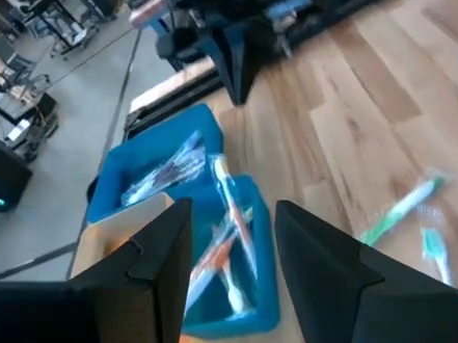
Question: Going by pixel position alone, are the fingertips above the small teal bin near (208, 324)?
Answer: Yes.

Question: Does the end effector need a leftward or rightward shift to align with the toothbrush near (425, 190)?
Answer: Right.

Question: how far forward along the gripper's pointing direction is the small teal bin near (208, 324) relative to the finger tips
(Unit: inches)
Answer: ~6.6 inches.

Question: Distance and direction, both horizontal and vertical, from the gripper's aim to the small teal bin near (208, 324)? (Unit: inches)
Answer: 0.3 inches to the left, 8.5 inches down.

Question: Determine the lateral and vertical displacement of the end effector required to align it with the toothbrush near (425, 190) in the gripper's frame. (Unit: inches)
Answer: 9.1 inches to the right, 3.9 inches down.

